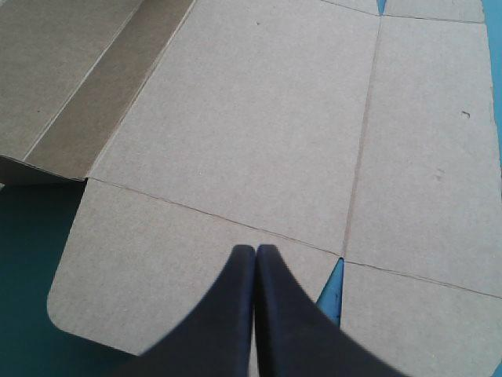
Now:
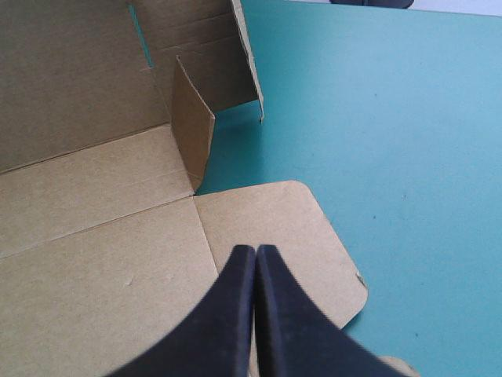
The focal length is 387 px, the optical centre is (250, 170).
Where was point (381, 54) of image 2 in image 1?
out of view
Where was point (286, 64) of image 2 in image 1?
out of view
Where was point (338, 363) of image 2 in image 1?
on the gripper
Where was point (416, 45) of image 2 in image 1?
out of view
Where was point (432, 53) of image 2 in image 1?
out of view
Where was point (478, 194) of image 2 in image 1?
out of view
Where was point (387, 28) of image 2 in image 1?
out of view
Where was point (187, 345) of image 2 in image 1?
on the gripper
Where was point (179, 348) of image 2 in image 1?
on the gripper
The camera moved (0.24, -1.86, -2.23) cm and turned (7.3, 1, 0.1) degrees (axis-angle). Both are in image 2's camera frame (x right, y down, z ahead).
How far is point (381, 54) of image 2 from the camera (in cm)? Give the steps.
In image 1: out of view, so can't triangulate
Depth ≈ 49.6 cm
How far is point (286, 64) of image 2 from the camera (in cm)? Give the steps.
In image 1: out of view, so can't triangulate
Depth ≈ 49.7 cm
